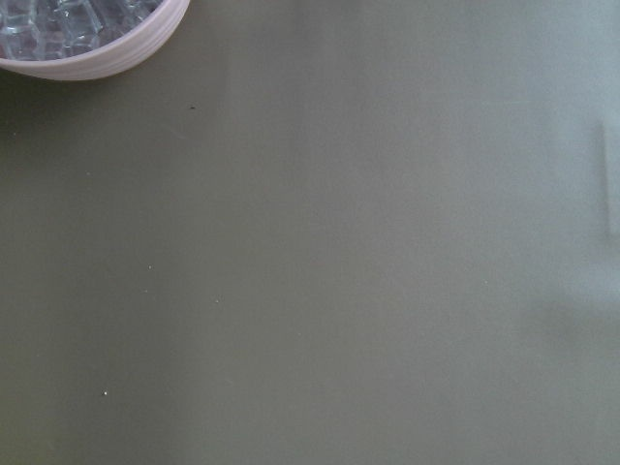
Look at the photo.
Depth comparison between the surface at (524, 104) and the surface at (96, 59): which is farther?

surface at (524, 104)

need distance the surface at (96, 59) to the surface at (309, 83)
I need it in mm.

166

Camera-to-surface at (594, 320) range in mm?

377

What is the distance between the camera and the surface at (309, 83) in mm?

376

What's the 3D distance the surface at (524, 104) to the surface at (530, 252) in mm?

128

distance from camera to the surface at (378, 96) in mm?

379

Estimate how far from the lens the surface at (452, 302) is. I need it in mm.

370

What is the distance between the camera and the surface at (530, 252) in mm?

377

